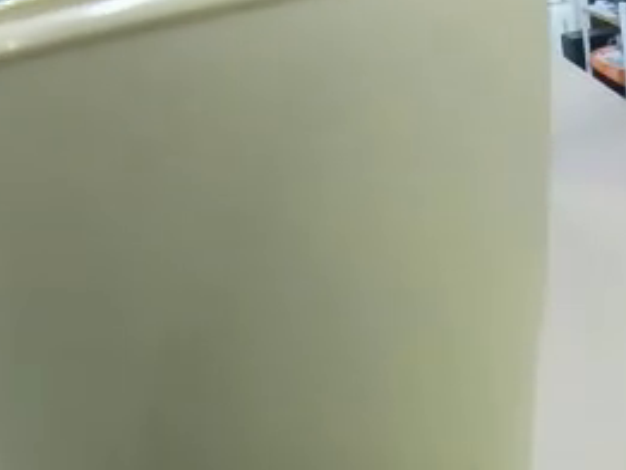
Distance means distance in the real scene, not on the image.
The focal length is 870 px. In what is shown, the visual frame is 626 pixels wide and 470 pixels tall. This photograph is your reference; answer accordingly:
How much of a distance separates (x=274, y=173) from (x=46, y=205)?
15 millimetres

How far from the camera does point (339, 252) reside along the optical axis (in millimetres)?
62

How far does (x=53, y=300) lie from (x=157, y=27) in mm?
21

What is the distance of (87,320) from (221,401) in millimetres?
12

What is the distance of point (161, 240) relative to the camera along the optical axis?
5.8 centimetres

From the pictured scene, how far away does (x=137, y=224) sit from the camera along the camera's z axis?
0.057 meters

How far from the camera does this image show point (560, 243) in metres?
0.387

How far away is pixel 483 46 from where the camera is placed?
0.063 metres

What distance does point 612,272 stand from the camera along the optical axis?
1.165 ft

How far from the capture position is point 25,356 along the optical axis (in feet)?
0.206

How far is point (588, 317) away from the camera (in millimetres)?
324

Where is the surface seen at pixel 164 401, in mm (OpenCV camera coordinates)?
(-11, 12, 64)

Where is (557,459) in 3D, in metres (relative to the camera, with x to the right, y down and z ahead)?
(0.074, 0.066, 0.250)

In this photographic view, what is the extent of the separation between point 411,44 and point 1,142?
2.8 centimetres

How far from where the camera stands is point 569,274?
36.0 centimetres

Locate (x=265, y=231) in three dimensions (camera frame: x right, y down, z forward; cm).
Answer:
(-0.3, 0.0, 5.9)
